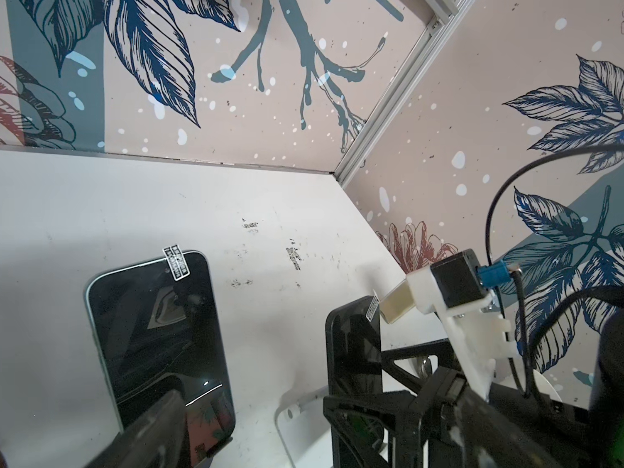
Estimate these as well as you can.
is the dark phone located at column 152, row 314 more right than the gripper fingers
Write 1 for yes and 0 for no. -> 0
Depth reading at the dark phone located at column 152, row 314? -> 17.5cm
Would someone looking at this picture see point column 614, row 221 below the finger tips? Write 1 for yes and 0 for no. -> 0
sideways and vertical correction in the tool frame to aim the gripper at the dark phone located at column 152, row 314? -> left by 10.4cm, down by 2.8cm
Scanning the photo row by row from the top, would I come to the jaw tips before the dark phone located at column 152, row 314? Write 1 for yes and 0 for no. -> 0
